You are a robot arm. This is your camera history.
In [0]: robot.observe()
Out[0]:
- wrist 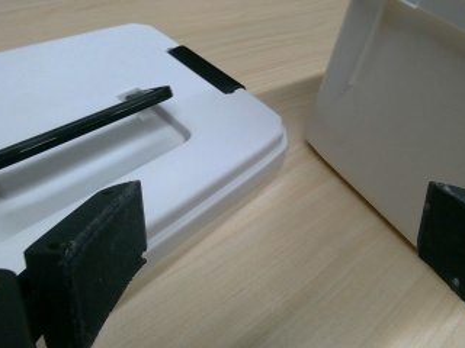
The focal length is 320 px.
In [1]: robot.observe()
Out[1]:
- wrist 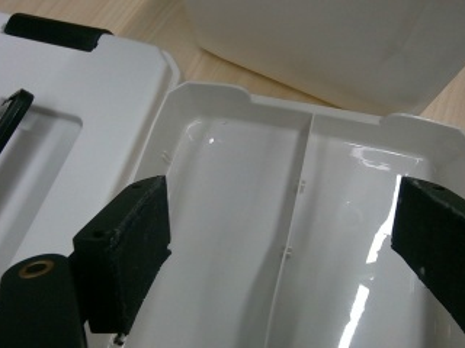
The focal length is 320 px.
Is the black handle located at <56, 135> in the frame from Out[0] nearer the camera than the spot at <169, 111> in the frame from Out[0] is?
yes
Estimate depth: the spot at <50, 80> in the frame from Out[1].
20 centimeters
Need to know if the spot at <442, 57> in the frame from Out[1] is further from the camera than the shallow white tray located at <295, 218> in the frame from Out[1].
no
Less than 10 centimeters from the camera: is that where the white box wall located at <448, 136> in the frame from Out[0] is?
no
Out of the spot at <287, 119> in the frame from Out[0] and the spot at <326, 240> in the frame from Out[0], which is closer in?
the spot at <326, 240> in the frame from Out[0]
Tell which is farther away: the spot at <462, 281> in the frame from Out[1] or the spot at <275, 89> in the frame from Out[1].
the spot at <275, 89> in the frame from Out[1]
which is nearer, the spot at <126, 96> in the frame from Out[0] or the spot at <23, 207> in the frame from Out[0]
the spot at <23, 207> in the frame from Out[0]
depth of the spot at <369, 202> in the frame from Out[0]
20 centimeters
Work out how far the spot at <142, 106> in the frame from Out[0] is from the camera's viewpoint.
17 centimeters
